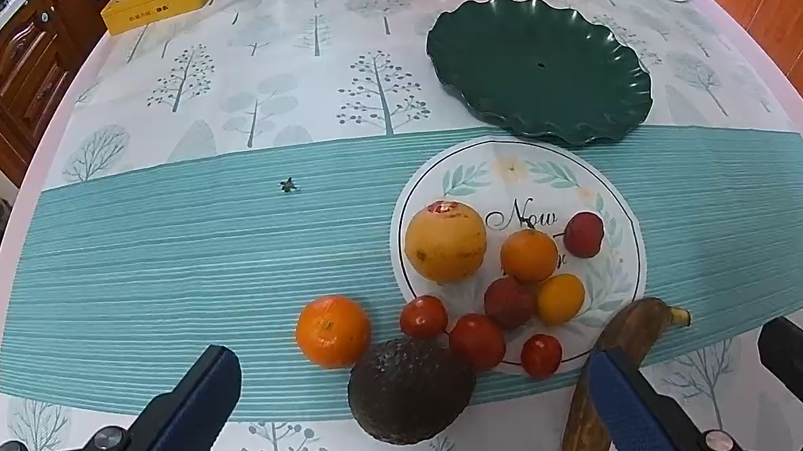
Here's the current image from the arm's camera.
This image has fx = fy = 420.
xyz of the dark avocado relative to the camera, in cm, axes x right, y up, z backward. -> (0.0, -8.3, -19.7)
